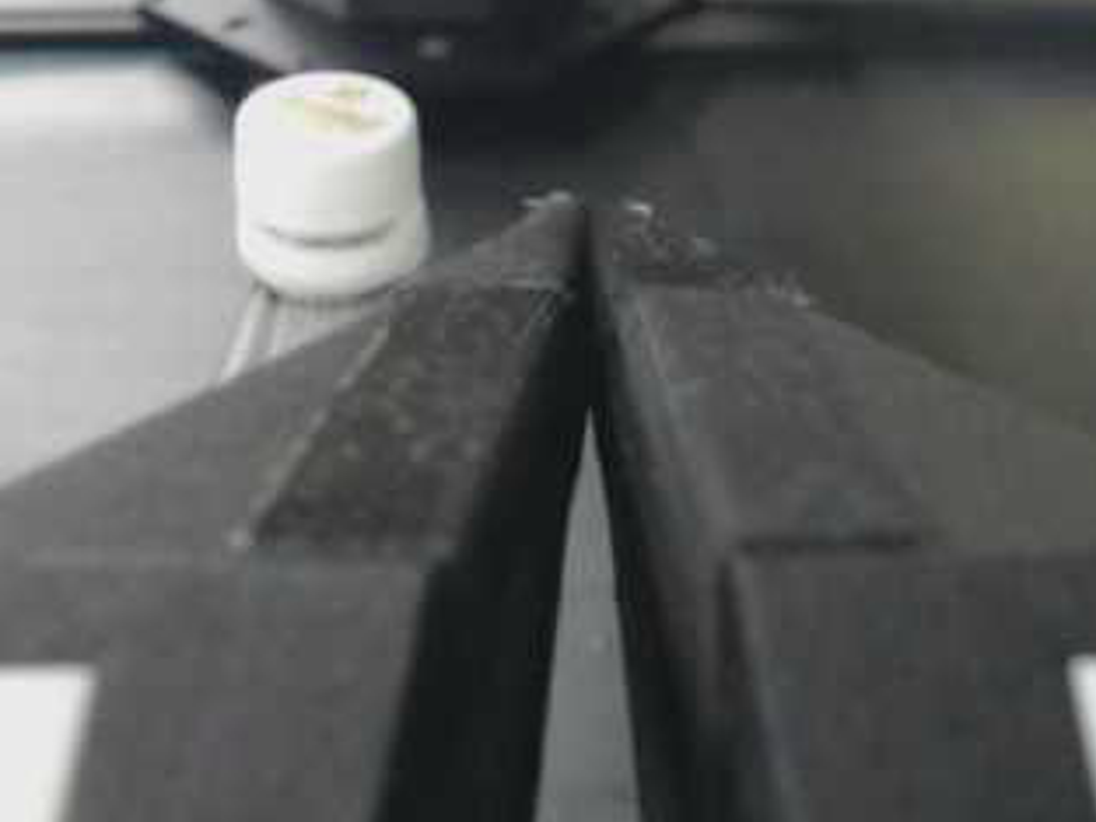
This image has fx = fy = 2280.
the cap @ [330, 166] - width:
3.2 cm
